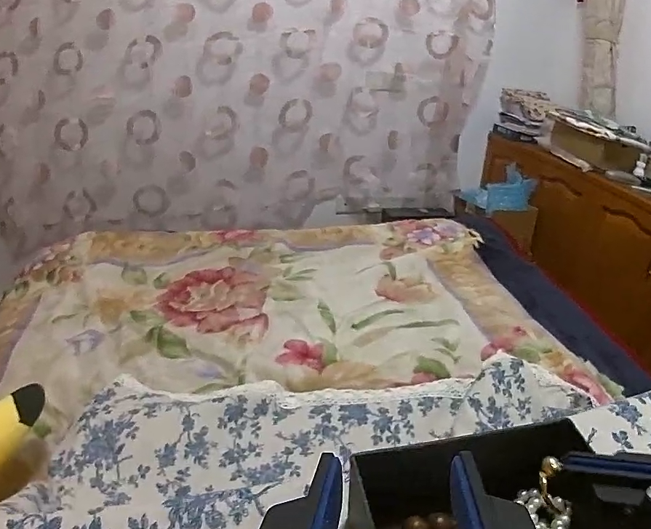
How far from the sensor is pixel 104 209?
1813mm

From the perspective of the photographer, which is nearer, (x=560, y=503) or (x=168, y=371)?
(x=560, y=503)

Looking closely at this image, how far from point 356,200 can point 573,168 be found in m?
0.992

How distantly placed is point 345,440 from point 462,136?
186.9 centimetres

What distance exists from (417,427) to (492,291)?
21.66 inches

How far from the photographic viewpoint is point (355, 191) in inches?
82.52

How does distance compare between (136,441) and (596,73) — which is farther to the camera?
(596,73)

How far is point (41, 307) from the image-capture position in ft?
2.902

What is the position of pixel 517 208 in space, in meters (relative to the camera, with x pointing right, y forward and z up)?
(0.798, 1.772, 0.262)

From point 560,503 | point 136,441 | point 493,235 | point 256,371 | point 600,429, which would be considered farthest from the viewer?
point 493,235

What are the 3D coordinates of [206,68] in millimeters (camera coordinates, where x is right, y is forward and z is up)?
(-512, 1697, 827)

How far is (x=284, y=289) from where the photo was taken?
1.040 m

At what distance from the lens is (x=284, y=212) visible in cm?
205.7

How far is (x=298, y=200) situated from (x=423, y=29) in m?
0.975

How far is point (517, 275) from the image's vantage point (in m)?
1.133

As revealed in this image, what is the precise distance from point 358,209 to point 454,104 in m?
0.684

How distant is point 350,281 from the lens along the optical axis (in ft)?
3.542

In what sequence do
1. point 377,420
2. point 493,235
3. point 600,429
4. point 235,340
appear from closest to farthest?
point 600,429
point 377,420
point 235,340
point 493,235

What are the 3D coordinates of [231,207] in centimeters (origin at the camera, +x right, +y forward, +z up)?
(-42.3, 198.2, 26.2)

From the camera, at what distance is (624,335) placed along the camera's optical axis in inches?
52.46

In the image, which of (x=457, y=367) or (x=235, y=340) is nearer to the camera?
(x=457, y=367)

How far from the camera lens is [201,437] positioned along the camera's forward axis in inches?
21.38

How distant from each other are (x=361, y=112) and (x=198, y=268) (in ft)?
3.801
